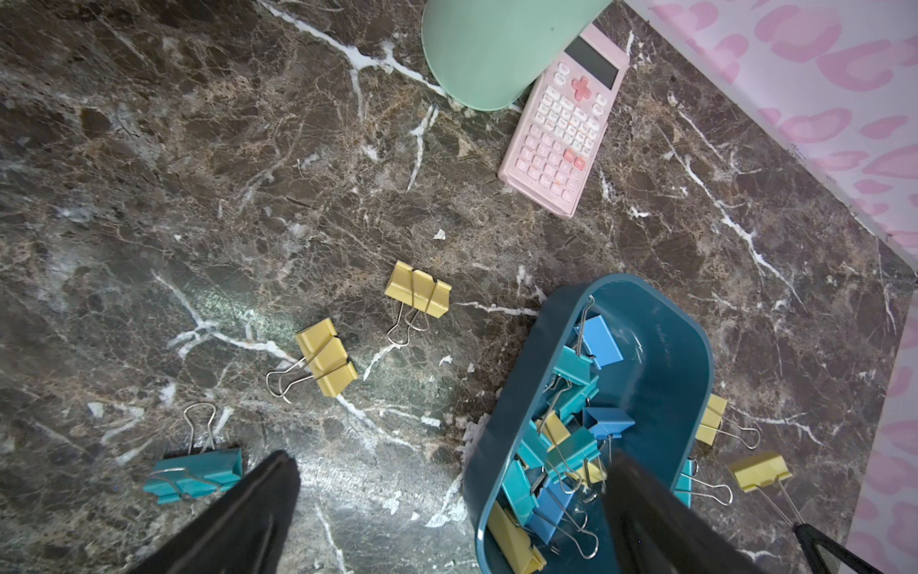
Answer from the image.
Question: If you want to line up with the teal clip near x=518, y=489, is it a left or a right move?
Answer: right

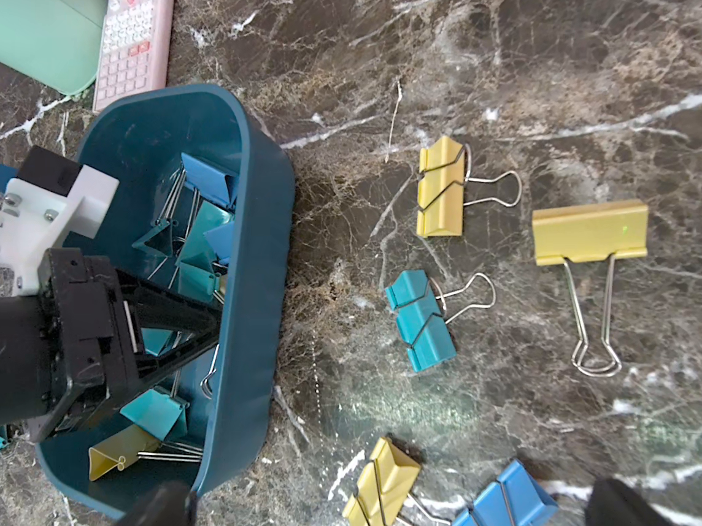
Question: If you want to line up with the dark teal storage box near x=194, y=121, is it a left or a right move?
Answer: left

